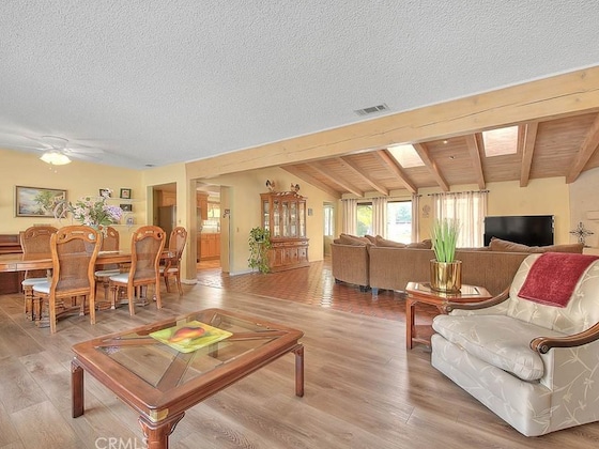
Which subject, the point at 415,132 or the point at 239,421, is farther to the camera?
the point at 415,132

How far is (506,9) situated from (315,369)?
265 centimetres

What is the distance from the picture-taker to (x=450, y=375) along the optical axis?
6.30 feet

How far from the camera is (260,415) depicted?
1648mm

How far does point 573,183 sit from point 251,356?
8.00 metres

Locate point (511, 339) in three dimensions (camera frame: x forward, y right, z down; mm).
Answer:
(1602, 1207, 652)

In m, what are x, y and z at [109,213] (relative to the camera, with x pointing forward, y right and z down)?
(3.57, -2.29, -0.14)

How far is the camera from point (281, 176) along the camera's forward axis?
8.07 m

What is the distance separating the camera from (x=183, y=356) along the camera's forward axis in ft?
4.88

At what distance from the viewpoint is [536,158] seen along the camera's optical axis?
5811 millimetres

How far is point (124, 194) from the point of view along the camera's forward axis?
6370 millimetres

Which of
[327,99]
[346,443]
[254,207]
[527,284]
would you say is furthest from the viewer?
[254,207]

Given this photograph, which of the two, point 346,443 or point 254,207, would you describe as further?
point 254,207

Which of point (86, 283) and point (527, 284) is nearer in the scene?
point (527, 284)

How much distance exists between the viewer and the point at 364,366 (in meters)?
2.20

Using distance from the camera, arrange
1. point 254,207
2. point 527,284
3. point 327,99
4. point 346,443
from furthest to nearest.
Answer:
point 254,207 → point 327,99 → point 527,284 → point 346,443

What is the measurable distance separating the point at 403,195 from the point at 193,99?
282 inches

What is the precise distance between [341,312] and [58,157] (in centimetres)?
424

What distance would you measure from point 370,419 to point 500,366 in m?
0.77

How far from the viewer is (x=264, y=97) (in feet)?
9.61

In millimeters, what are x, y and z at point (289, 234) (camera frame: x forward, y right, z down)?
(7742, -261, 269)

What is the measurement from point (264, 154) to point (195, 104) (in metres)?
1.54

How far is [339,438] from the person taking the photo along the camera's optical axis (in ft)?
4.75
